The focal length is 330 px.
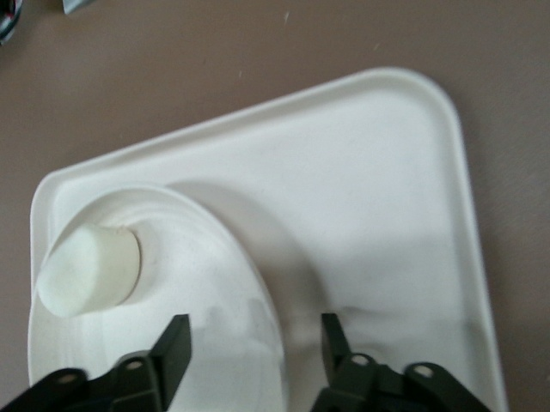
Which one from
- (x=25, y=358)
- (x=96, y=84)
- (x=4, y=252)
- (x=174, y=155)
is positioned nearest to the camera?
(x=174, y=155)

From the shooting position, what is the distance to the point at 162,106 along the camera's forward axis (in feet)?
0.72

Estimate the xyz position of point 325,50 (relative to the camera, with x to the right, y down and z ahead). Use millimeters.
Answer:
(25, -81, 170)

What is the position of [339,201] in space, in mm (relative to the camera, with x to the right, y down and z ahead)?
(29, -3, 157)

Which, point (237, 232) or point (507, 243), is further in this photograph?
point (237, 232)

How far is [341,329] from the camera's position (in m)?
0.14

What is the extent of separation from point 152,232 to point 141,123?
3.02 inches

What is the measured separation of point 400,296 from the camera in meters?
0.14

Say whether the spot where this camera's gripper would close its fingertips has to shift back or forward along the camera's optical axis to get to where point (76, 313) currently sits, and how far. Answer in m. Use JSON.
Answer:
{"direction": "forward", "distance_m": 0.030}

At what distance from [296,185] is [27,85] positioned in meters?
0.29

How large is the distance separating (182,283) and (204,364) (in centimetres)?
4.7

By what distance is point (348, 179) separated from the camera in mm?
155

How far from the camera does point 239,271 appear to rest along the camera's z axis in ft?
0.59

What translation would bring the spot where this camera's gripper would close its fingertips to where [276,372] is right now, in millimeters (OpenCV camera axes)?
(10, 24, 3)

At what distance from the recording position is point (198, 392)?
18.7 cm

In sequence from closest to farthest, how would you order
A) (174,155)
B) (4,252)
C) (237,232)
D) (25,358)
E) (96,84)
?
(237,232) < (174,155) < (96,84) < (25,358) < (4,252)

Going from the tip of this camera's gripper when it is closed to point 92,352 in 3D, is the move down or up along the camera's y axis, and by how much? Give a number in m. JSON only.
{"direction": "down", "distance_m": 0.042}

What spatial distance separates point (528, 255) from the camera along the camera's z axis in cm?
12.7

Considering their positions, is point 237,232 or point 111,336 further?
point 111,336

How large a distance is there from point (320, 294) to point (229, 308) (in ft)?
0.18

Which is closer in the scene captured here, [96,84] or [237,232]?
[237,232]

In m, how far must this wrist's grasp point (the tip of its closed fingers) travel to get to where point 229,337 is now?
0.03

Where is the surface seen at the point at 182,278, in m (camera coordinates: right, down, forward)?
(-0.056, 0.042, 0.198)

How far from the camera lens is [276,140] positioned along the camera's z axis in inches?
6.80

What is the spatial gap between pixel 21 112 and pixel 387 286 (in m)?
0.34

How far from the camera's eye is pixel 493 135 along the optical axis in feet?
0.44
